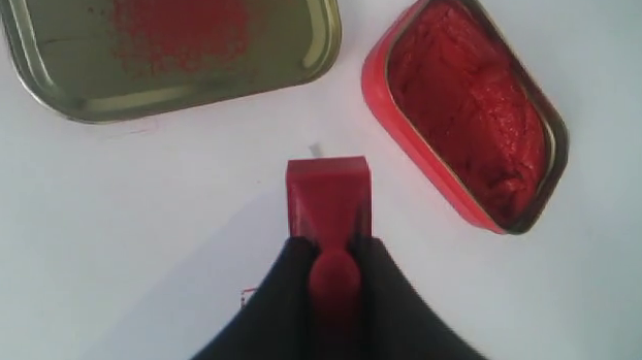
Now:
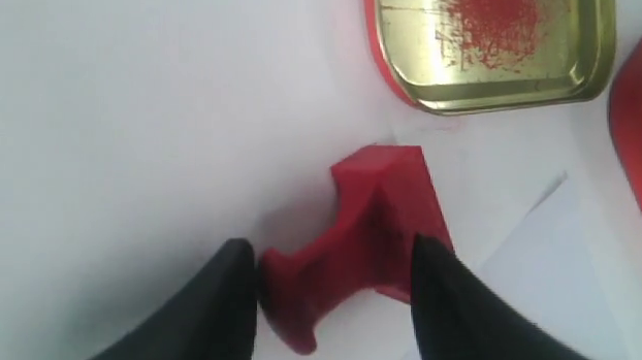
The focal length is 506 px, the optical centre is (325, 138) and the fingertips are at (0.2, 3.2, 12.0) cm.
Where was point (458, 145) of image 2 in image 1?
[158, 143]
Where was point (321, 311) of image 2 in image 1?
out of view
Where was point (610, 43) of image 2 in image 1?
[337, 26]
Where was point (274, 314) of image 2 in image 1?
out of view
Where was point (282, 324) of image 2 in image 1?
out of view
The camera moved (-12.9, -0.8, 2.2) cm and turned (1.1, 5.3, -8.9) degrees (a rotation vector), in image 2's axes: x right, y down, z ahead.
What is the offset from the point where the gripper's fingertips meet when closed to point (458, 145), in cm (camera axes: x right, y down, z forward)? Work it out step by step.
In image 1: (158, 143)
Lens distortion: small
Without the rotation = (158, 143) rotated by (-1.1, -5.3, 8.9) degrees = (105, 122)
Shift in x = 105 - 458 = -353 px
Pixels from centre = 105 - 325 = -220 px
Depth = (focal length * move right - pixels from centre * move ahead) / shift = (506 * (-12.9) - (-220) * 2.2) / (-353) = (-6527.4 - (-484)) / (-353) = -6043.4 / (-353) = 17.1 cm
Right of the camera = (x - centre x) * depth / focal length = (458 - 325) * 17.1 / 506 = 4.5 cm
Down from the camera = (y - centre y) * depth / focal length = (145 - 138) * 17.1 / 506 = 0.2 cm
Offset = (right, down, depth) - fingertips = (4.5, 0.2, 17.1) - (0.2, 3.2, 12.0) = (4.3, -3.0, 5.1) cm
Between the fingers? no
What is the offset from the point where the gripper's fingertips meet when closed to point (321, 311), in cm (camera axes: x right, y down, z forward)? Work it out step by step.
In image 1: out of view, so can't triangulate
Depth: about 12.3 cm
Right of the camera = (x - centre x) * depth / focal length = (321 - 325) * 12.3 / 506 = -0.1 cm
Down from the camera = (y - centre y) * depth / focal length = (311 - 138) * 12.3 / 506 = 4.2 cm
Offset = (right, down, depth) - fingertips = (-0.1, 4.2, 12.3) - (0.2, 3.2, 12.0) = (-0.3, 1.0, 0.3) cm
Between the fingers? maybe
